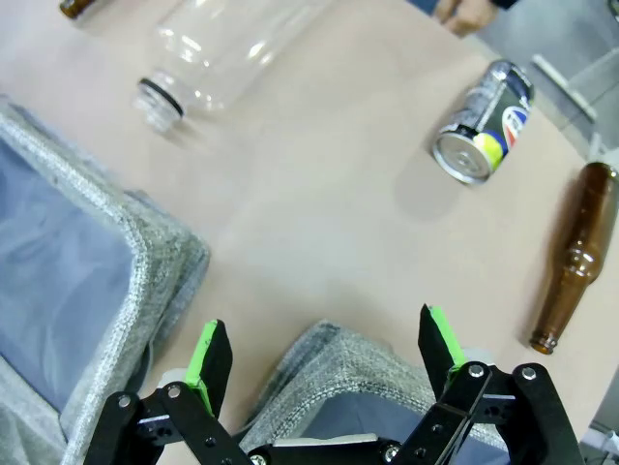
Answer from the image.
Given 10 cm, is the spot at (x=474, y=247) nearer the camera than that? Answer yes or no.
No
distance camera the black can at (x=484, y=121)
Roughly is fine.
24 cm
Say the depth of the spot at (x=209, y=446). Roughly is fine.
7 cm
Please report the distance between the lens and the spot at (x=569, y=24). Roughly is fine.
117 cm
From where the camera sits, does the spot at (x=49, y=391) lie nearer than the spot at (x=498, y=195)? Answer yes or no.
Yes
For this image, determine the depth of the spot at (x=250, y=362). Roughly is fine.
22 cm
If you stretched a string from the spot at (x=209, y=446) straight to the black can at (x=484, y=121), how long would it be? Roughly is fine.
27 cm
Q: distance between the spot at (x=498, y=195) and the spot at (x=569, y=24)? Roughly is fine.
177 cm
